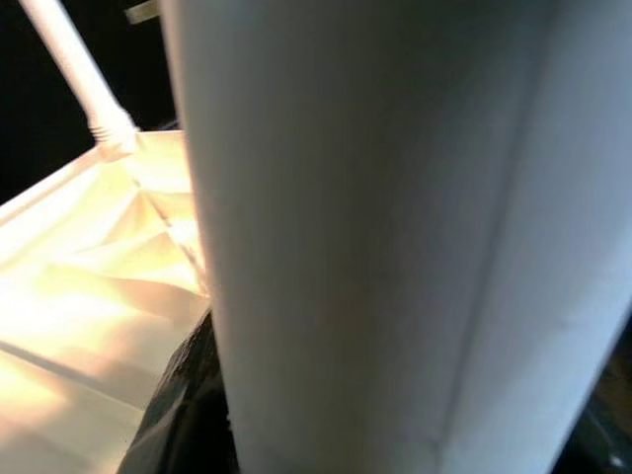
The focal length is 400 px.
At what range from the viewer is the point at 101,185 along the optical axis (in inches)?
14.92

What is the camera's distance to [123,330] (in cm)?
21.2

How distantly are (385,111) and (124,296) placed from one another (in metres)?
0.230

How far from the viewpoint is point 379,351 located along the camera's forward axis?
0.177 feet

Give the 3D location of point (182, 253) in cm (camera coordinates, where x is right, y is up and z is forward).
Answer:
(-8.6, -1.3, 25.5)

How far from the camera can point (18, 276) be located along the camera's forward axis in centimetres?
27.4

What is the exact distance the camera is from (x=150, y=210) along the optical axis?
31.9cm

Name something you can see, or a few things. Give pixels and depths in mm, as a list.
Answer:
- leg (375, 228): 48 mm

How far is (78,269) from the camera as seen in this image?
0.876 ft

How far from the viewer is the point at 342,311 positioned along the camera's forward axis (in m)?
0.053

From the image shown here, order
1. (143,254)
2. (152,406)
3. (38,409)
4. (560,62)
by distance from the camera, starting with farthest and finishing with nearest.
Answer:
(143,254) → (38,409) → (152,406) → (560,62)

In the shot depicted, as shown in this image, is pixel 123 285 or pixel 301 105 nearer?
pixel 301 105

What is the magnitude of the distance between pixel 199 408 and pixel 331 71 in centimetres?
5.1

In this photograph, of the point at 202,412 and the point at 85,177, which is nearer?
the point at 202,412

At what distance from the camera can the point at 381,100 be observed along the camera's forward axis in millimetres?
43

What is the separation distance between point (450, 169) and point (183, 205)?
29.5cm

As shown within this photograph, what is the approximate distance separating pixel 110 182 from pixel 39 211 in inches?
2.65

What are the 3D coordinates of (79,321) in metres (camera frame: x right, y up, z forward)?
(-0.136, -0.050, 0.226)
